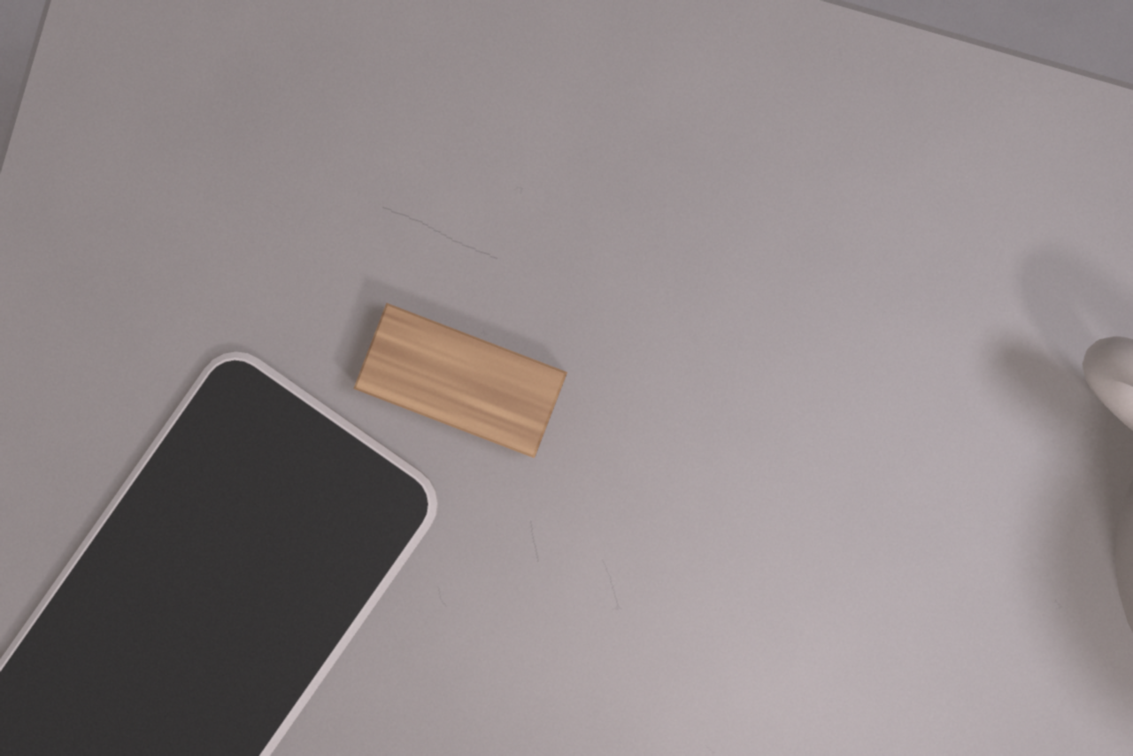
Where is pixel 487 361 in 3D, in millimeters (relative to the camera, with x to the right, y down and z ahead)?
(-19, -4, 452)

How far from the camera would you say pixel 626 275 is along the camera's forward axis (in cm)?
47.2

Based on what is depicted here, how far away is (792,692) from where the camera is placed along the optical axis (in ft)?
1.545

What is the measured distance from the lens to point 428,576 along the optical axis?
1.546ft

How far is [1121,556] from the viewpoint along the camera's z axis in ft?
1.528

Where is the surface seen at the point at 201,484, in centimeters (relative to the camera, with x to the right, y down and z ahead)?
(-9.0, 2.6, 46.3)

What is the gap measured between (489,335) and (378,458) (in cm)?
4.1

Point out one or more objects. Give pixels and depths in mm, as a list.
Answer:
- block (460, 380): 452 mm

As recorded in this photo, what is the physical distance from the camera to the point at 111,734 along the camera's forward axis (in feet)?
1.517

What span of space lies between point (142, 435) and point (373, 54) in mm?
112

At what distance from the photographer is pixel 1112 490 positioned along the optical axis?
472 mm

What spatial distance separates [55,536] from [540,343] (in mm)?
131

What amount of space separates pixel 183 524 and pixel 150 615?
0.078 ft

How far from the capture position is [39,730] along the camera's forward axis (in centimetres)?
46.3

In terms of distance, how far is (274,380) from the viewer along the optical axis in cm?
46.4
